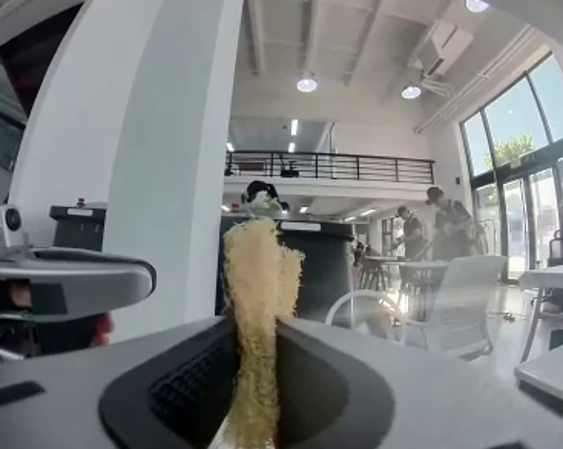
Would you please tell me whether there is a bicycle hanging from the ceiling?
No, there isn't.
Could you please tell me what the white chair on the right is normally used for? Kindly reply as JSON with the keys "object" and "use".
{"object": "white chair", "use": "sitting on"}
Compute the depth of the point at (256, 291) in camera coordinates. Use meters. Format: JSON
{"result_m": 0.10}
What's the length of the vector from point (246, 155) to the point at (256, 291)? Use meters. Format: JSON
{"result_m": 7.04}
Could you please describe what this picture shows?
A gripper holds a tan, fibrous item in a bright, high-ceilinged room with white walls, tables, chairs, large windows and people in the background.
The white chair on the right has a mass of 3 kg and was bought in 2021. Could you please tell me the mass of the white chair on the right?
The white chair on the right has a mass of 3 kg.
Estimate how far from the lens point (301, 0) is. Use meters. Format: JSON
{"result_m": 3.76}
